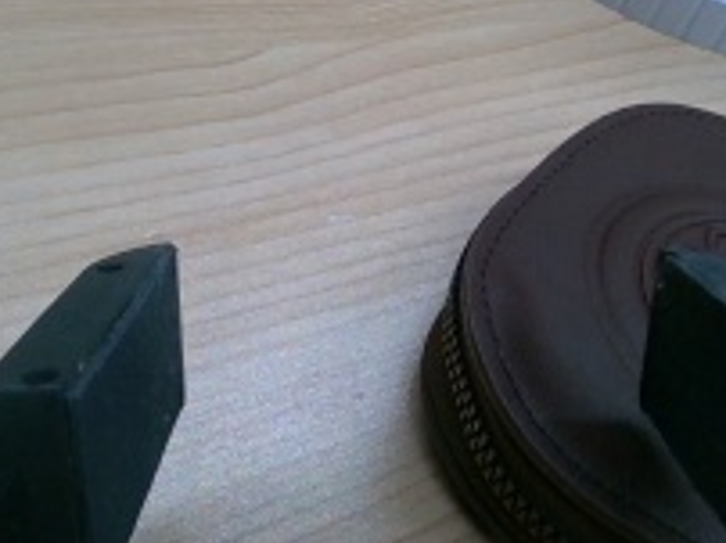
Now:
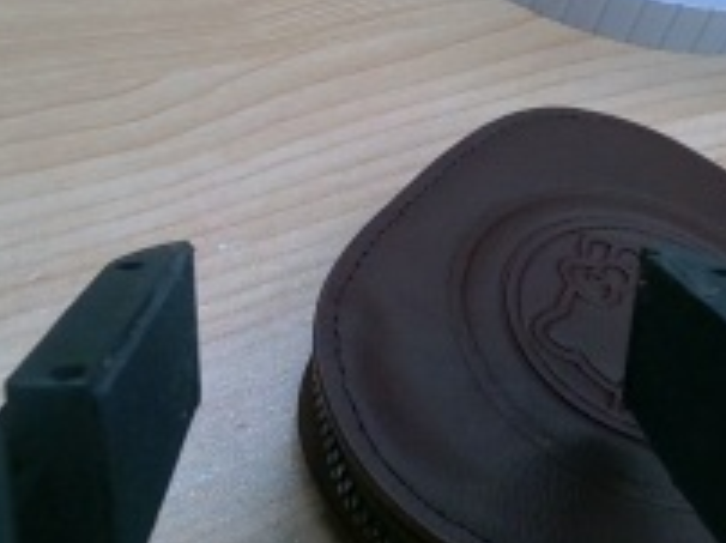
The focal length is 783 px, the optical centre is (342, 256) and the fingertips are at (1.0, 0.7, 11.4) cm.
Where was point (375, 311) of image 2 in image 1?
[519, 284]
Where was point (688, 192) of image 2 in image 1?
out of view
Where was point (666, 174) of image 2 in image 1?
out of view
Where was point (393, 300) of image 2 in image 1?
[535, 275]
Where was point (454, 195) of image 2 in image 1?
[583, 180]
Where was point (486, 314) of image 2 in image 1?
[625, 296]
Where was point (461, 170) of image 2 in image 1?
[586, 157]
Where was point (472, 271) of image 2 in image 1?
[607, 254]
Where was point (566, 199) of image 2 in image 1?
[689, 193]
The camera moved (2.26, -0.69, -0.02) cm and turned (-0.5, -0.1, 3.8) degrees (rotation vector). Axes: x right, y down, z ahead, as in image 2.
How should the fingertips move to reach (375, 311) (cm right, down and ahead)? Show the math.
Match in image 1: (519, 284)
Lens distortion: small
With the camera's turn undone = (519, 284) rotated by (0.5, 0.1, -3.8) degrees = (522, 265)
Shift in x = 522 - 375 = 147 px
Pixels from centre = 522 - 342 = 180 px
Depth = (focal length · move right - pixels from centre · move ahead) / shift = (783 · 2.26 - 180 · (-0.02)) / 147 = (1769.58 - (-3.6)) / 147 = 1773.18 / 147 = 12.1 cm
Right of the camera = (x - centre x) · depth / focal length = (375 - 342) · 12.1 / 783 = 0.5 cm
Down from the camera = (y - centre y) · depth / focal length = (311 - 256) · 12.1 / 783 = 0.8 cm
Offset = (right, down, depth) - fingertips = (0.5, 0.8, 12.1) - (1.0, 0.7, 11.4) = (-0.5, 0.1, 0.7) cm
Would the fingertips close on that exact spot? maybe
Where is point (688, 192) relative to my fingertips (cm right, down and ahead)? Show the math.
Match in image 1: out of view, so can't triangulate
Estimated depth ≈ 15.4 cm
Right of the camera = (x - centre x) · depth / focal length = (688 - 342) · 15.4 / 783 = 6.8 cm
Down from the camera = (y - centre y) · depth / focal length = (192 - 256) · 15.4 / 783 = -1.3 cm
Offset = (right, down, depth) - fingertips = (6.8, -1.3, 15.4) - (1.0, 0.7, 11.4) = (5.8, -2.0, 4.0) cm
Would the fingertips close on that exact spot? no
